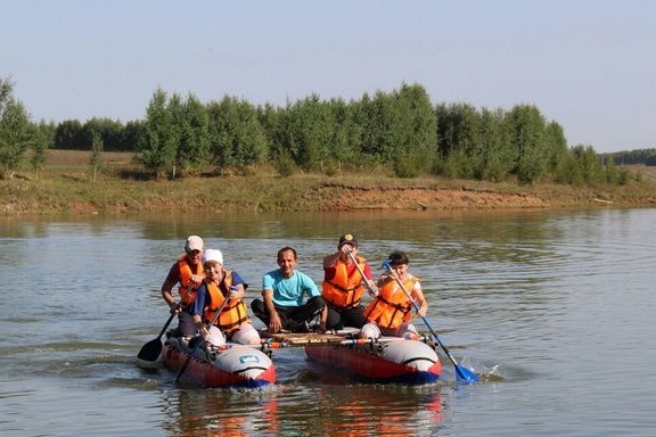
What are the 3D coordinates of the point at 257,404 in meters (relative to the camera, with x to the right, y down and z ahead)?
(-0.87, 2.32, 15.06)

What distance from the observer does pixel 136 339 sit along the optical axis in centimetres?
2202

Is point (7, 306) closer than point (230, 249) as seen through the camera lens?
Yes

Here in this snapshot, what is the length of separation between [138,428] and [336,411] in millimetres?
2470

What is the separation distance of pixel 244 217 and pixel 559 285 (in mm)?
39165

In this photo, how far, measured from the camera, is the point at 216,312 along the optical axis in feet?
55.8

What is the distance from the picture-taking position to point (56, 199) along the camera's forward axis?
73297 mm

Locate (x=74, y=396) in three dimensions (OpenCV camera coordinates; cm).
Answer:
(-333, 234, 1595)

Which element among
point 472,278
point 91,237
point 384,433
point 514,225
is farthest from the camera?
point 514,225

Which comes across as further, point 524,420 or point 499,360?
point 499,360

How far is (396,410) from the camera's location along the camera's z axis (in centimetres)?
1478

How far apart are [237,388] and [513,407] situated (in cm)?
358

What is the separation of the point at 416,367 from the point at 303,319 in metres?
2.89

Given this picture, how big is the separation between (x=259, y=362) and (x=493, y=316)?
30.8 ft

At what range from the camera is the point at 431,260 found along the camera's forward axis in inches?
1505

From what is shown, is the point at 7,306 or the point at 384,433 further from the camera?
the point at 7,306

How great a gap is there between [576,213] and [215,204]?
23628mm

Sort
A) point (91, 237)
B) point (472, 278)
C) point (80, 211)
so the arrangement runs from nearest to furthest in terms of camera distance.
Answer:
1. point (472, 278)
2. point (91, 237)
3. point (80, 211)

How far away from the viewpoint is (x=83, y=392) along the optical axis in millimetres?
16325

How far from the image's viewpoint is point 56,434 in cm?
1323

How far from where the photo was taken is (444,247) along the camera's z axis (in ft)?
144

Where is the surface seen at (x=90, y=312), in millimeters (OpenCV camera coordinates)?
(-5040, 1995, 25794)

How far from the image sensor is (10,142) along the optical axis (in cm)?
7775
